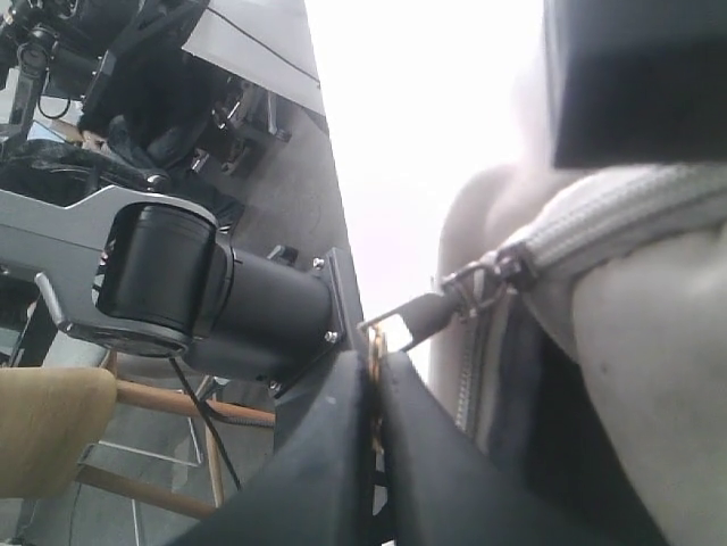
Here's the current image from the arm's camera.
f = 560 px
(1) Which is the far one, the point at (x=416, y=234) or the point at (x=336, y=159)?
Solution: The point at (x=336, y=159)
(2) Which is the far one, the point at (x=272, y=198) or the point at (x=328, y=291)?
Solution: The point at (x=272, y=198)
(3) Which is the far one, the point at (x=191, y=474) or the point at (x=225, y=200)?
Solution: The point at (x=225, y=200)
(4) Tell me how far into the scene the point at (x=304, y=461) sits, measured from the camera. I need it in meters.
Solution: 0.078 meters
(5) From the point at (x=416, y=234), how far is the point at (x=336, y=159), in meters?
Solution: 0.165 meters
